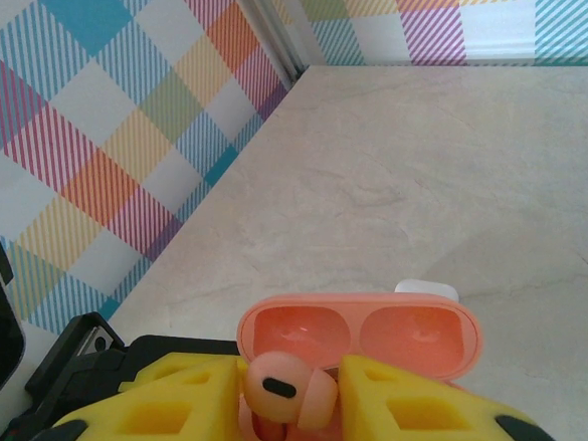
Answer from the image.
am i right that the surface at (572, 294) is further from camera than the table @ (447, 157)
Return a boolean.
False

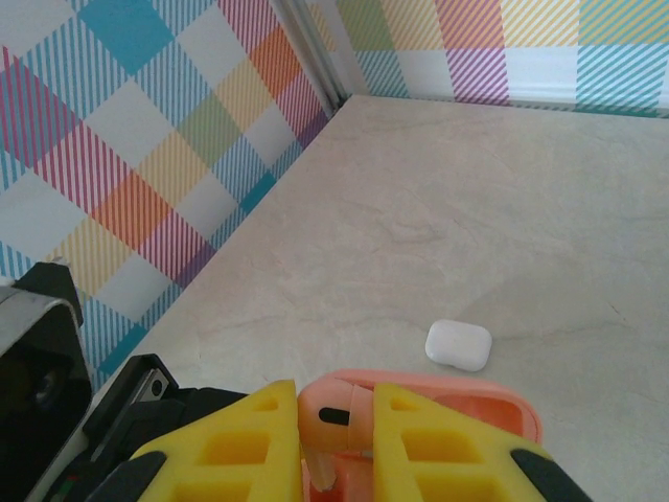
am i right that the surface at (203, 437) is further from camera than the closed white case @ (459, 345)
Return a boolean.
False

